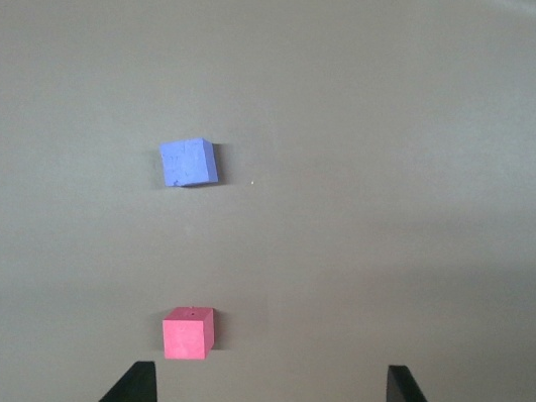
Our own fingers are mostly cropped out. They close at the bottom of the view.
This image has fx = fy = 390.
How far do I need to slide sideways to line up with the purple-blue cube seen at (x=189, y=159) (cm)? 13.8 centimetres left, approximately.
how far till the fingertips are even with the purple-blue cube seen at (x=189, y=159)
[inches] Roughly 15.2 inches.
